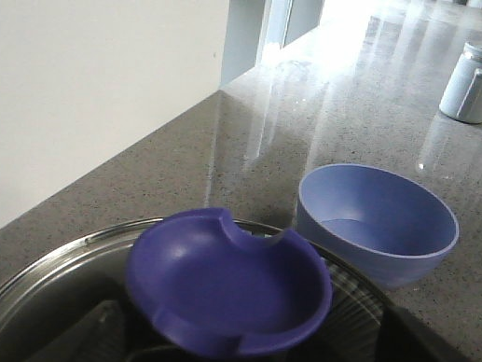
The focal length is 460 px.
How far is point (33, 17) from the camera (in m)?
0.367
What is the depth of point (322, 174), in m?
0.463
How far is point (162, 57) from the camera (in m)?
0.569
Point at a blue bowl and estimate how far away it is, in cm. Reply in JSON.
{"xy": [373, 216], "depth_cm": 49.4}
